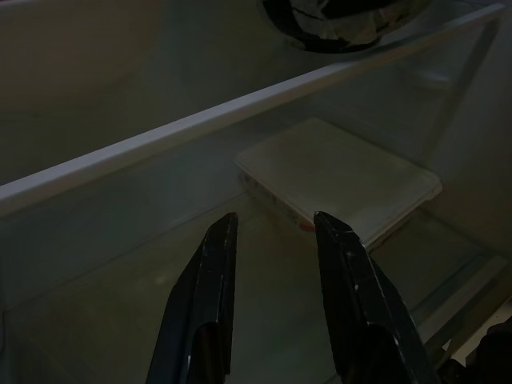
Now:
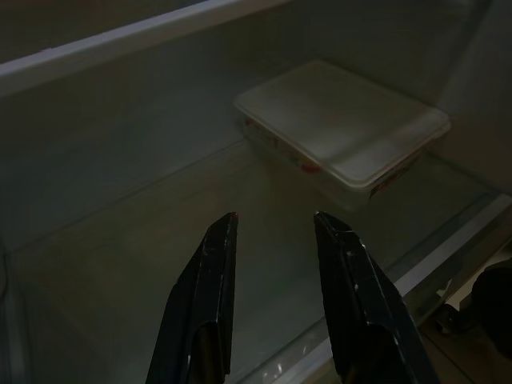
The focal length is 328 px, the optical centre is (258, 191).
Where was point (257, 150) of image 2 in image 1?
[257, 204]
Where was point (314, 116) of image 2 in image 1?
[311, 175]
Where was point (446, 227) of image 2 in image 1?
[444, 288]
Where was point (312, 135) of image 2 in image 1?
[310, 195]
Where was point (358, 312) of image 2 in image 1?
on the gripper
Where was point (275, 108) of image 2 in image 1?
[274, 166]
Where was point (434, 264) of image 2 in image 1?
[433, 328]
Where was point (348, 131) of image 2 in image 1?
[344, 191]
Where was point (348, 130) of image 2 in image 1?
[344, 191]
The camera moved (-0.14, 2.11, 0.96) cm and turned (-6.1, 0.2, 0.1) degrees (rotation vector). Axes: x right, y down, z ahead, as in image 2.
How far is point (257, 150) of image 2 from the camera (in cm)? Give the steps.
Match in image 1: (257, 204)
Lens distortion: small
Corrected for the turn = (257, 204) rotated by (6.1, -0.2, -0.1) degrees = (256, 169)
Shift in y = 169 - 150 = 19 px
Pixels from centre = 169 - 191 = -22 px
Depth = (focal length × move down - pixels from centre × move ahead) / shift = (328 × 2.11 - (-22) × 0.96) / 19 = (692.08 - (-21.12)) / 19 = 713.2 / 19 = 37.5 cm
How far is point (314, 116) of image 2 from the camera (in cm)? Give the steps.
Match in image 1: (311, 175)
Lens distortion: small
Corrected for the turn = (311, 175) rotated by (6.1, -0.2, -0.1) degrees = (310, 140)
Shift in y = 140 - 116 = 24 px
Pixels from centre = 140 - 191 = -51 px
Depth = (focal length × move down - pixels from centre × move ahead) / shift = (328 × 2.11 - (-51) × 0.96) / 24 = (692.08 - (-48.96)) / 24 = 741.04 / 24 = 30.9 cm
